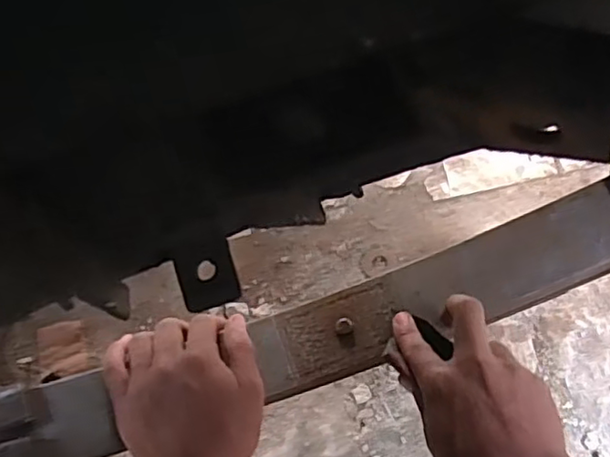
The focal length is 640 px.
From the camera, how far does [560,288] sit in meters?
0.481

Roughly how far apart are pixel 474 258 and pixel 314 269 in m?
0.311

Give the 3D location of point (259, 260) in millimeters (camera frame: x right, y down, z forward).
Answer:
(-52, 44, 803)

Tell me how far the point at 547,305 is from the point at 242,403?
0.434 m

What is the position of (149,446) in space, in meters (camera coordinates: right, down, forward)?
(-0.106, 0.155, 0.449)

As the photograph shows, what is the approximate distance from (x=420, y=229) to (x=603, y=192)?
328mm

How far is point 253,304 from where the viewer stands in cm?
77.8

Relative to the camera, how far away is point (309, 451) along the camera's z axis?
2.262ft

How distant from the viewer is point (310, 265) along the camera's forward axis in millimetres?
795

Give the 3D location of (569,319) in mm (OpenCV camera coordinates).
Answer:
(312, 107, 709)

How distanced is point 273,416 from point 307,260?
7.77 inches

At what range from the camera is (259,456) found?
27.45 inches

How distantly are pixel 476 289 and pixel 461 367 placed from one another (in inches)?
4.40

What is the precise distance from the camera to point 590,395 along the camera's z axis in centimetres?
67.6

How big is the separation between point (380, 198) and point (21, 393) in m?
0.489

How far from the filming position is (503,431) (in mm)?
370

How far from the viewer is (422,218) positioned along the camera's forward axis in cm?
80.4

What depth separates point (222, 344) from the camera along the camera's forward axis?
0.495m
